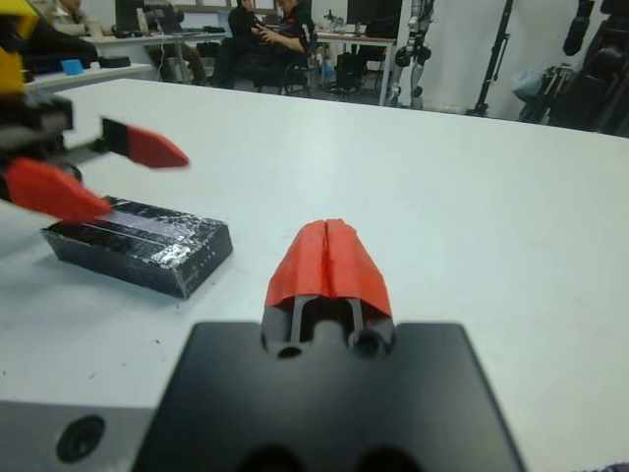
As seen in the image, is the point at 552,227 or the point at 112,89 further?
the point at 112,89

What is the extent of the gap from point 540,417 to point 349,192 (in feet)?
0.821

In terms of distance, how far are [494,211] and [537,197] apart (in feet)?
0.271

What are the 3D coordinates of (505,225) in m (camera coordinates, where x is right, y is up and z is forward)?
(0.175, 0.028, 0.282)

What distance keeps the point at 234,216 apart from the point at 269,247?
2.36 inches

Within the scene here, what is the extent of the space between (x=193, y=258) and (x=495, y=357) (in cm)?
19.1

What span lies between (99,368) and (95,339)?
0.021 meters

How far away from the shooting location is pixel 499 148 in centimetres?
48.6

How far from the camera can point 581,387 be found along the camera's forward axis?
0.150 metres

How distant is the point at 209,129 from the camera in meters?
0.497

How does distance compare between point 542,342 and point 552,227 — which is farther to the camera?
point 552,227

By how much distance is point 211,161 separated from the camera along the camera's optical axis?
37.9cm

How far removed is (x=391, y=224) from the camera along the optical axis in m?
0.272

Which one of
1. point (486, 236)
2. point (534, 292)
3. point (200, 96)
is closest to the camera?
point (534, 292)

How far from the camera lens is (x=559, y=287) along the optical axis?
0.213 m

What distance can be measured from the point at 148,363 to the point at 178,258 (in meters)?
0.063

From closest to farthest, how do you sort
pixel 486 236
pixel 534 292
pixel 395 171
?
1. pixel 534 292
2. pixel 486 236
3. pixel 395 171

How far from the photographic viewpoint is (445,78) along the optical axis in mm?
2853

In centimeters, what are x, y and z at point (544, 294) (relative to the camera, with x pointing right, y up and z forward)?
(15.6, -2.8, 20.6)

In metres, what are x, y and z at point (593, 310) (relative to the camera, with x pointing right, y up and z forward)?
(0.182, -0.038, 0.195)

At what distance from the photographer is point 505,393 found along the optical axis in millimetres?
146

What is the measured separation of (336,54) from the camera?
11.133 feet

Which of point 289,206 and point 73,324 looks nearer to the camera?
point 73,324
